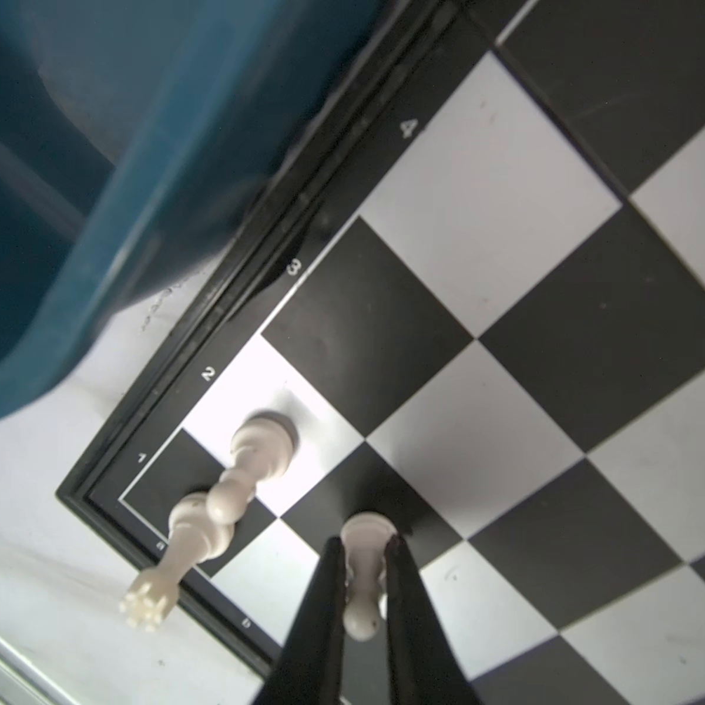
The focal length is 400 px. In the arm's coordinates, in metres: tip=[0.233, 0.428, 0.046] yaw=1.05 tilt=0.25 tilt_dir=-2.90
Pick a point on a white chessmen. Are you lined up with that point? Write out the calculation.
White chessmen: at (366, 532)
Spot straight below the gripper: (358, 560)
Gap right in the picture: about 0.001 m
Gap up in the picture: about 0.003 m
Picture right, in the arm's axes = (cos(yaw), sin(yaw)) = (cos(1.05), sin(1.05)) = (0.498, 0.867)
Picture up, in the arm's axes = (-sin(yaw), cos(yaw)) = (-0.867, 0.498)
Move = gap right * picture right + gap up * picture up = 0.001 * (0.498, 0.867) + 0.003 * (-0.867, 0.498) = (-0.002, 0.002) m
New position = tip + move = (0.233, 0.428) + (-0.002, 0.002) = (0.231, 0.430) m
Distance to move = sqrt((-0.002)^2 + 0.002^2) = 0.003 m
Lined up (within 0.02 m)? 0.003 < 0.02, so yes
